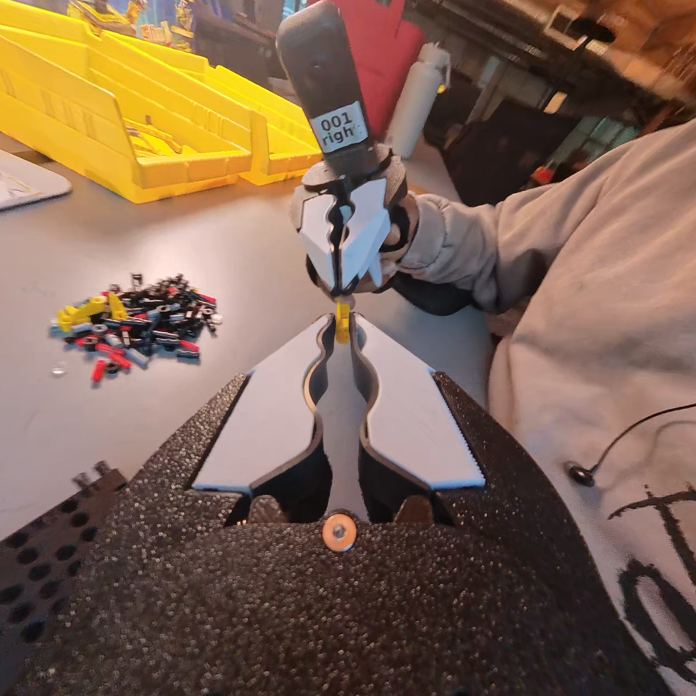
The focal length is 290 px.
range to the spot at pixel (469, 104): 466.5 centimeters
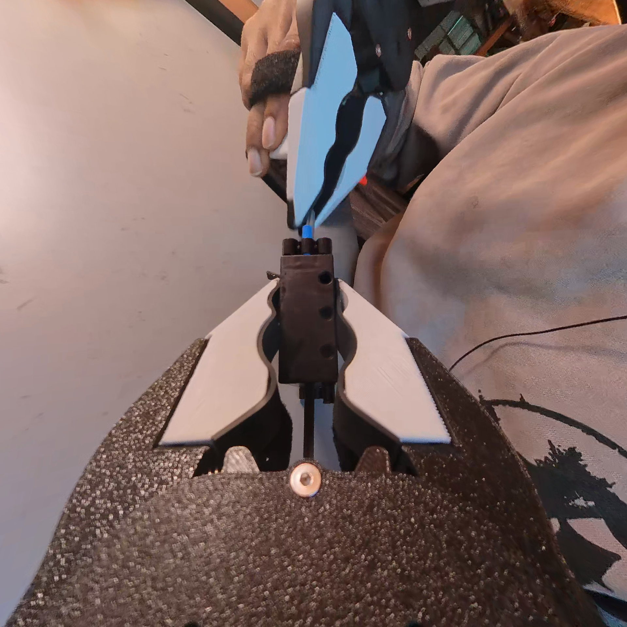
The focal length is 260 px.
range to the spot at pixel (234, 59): 44.5 centimeters
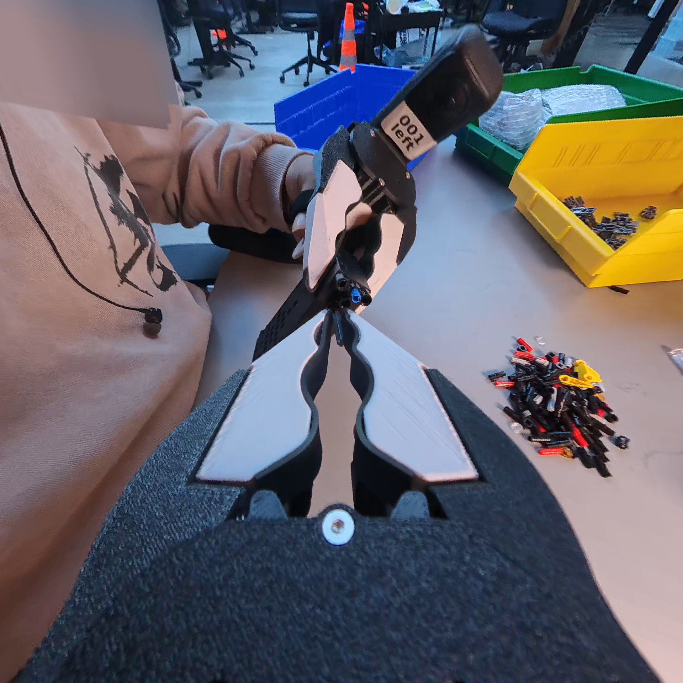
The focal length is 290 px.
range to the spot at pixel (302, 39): 409.6 centimeters
